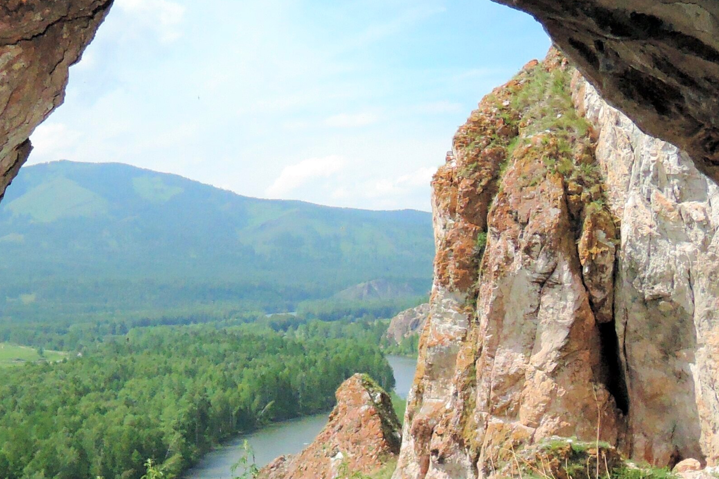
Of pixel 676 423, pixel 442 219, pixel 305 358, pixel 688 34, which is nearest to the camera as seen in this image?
pixel 688 34

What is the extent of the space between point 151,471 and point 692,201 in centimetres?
588

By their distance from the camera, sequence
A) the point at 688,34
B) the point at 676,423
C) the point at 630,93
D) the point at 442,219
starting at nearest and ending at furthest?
the point at 688,34 < the point at 630,93 < the point at 676,423 < the point at 442,219

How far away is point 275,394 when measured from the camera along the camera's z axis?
4826 centimetres

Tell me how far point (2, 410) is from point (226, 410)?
1099cm

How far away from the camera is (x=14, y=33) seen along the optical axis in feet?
7.08

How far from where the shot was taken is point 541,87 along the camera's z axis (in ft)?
38.4

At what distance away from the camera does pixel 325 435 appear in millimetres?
15680

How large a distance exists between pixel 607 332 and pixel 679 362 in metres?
0.95

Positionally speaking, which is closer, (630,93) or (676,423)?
(630,93)

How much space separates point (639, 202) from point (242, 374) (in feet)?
149

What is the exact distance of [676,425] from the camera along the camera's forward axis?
930 centimetres

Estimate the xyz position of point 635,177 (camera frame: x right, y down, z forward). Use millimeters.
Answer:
(2896, -619, 9722)

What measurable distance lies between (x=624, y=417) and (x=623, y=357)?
2.16ft

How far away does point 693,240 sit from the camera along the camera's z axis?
9.02m

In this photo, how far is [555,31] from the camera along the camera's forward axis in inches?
130

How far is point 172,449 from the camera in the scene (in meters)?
31.1

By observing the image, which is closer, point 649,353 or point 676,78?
point 676,78

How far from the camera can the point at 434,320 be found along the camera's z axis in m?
11.1

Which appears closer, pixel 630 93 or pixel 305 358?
pixel 630 93

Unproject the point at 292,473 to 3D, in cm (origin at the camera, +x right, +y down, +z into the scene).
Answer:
(-117, 410, 1511)

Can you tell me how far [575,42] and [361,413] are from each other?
12497 mm

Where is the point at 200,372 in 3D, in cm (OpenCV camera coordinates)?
(-1015, 854, 5528)
